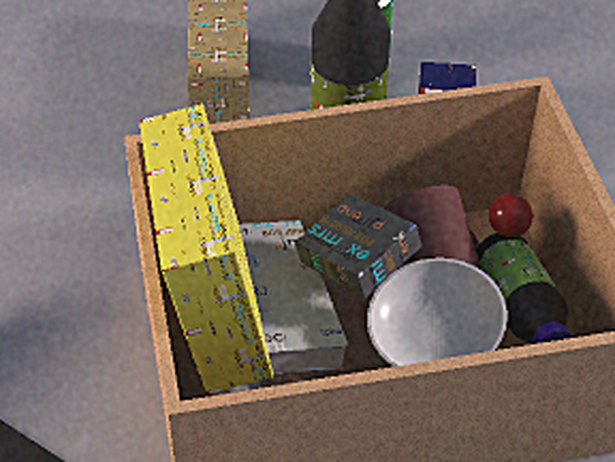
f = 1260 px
the bowl @ (436, 313) to the ball @ (511, 214) straight line (centimetres)	11.5
the bowl @ (436, 313) camera depth (centimetres)	110.3
pixel (479, 345) distance from lens (centimetres)	107.5
depth of the ball @ (511, 214) (centimetres)	113.6
lens-to-box @ (357, 244) distance (centimetres)	111.1
est. distance the box @ (357, 244) to pixel (406, 452) (centimetres)	18.1
